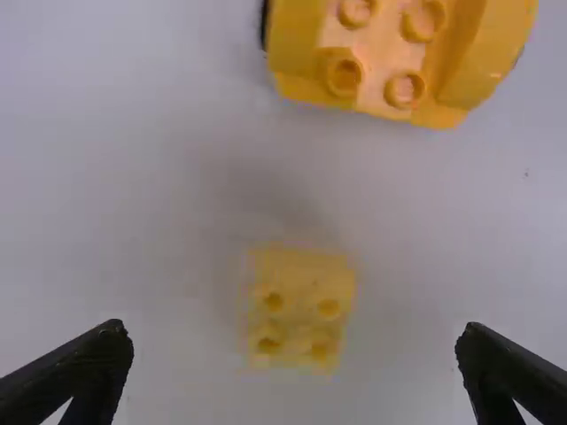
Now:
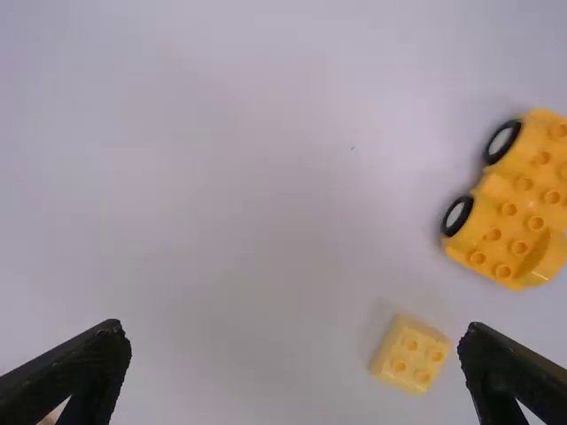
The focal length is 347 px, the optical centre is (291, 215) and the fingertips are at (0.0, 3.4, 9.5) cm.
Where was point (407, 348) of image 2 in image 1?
[266, 309]
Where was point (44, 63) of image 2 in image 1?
out of view
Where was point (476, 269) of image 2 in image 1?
[349, 103]
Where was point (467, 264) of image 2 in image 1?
[326, 99]
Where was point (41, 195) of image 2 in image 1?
out of view
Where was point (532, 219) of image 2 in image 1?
out of view
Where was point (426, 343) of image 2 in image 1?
[298, 292]
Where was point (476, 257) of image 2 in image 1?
[337, 75]
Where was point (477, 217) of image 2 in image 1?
out of view
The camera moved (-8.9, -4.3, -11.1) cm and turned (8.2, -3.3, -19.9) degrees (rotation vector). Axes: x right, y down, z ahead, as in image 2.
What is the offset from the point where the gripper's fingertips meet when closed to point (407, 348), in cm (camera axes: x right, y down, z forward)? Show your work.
Same point in image 1: (266, 309)
Lens distortion: small
Corrected for the turn = (266, 309) rotated by (-8.2, 3.3, 19.9) degrees = (244, 352)
Parallax in x = 244 - 407 = -163 px
Pixels from centre = 244 - 291 = -47 px
Depth = (focal length * move right - pixels from centre * move ahead) / parallax = (347 * (-8.9) - (-47) * (-11.1)) / (-163) = (-3088.3 - 521.7) / (-163) = -3610 / (-163) = 22.1 cm
Right of the camera = (x - centre x) * depth / focal length = (407 - 291) * 22.1 / 347 = 7.4 cm
Down from the camera = (y - centre y) * depth / focal length = (348 - 215) * 22.1 / 347 = 8.5 cm
From the fingertips = (right, down, depth) - fingertips = (7.4, 8.5, 22.1) - (0.0, 3.4, 9.5) = (7.4, 5.1, 12.6) cm
Between the fingers? no
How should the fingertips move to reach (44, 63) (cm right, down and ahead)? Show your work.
Same point in image 1: out of view, so can't triangulate
Depth ~ 24.2 cm
Right of the camera ~ -17.4 cm
Down from the camera ~ -10.8 cm
From the fingertips = (right, down, depth) - fingertips = (-17.4, -10.8, 24.2) - (0.0, 3.4, 9.5) = (-17.4, -14.2, 14.7) cm
Between the fingers? no
